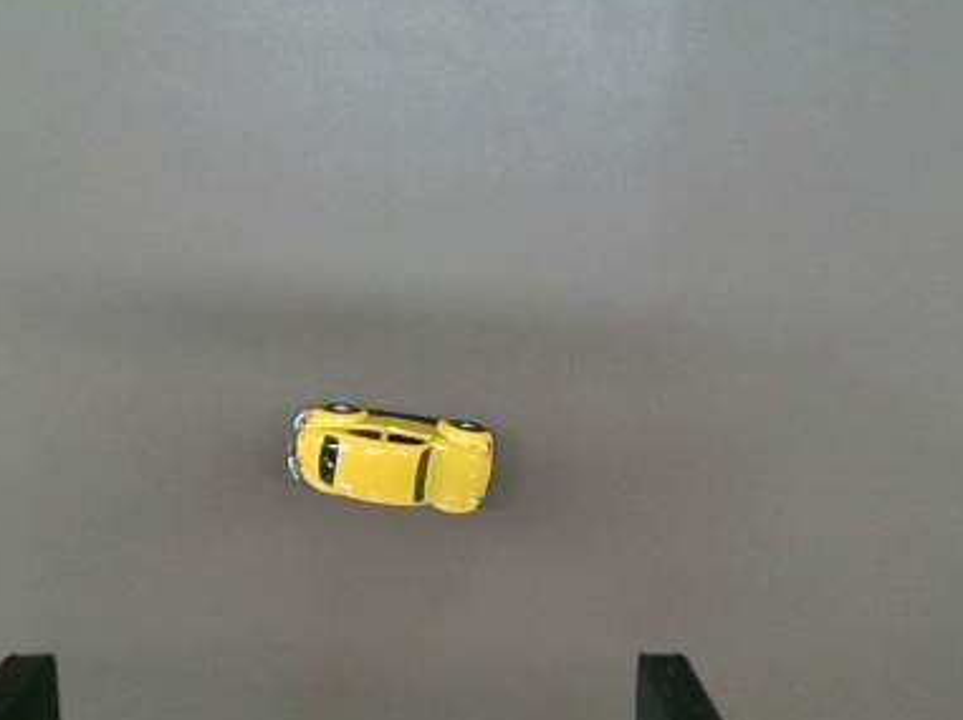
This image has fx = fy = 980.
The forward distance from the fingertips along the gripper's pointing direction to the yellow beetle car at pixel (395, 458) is 0.339 m.
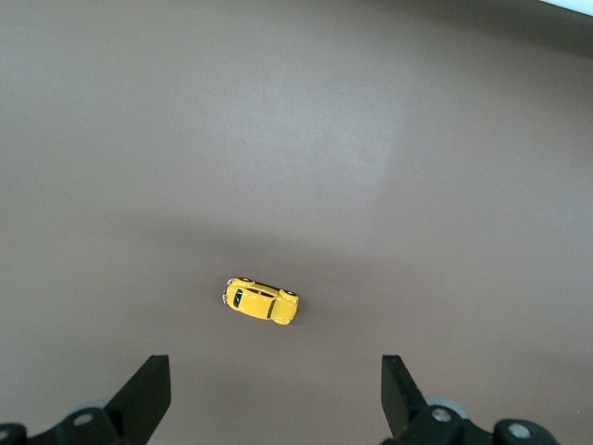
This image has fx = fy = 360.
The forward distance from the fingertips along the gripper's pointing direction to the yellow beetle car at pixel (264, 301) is 0.336 m.
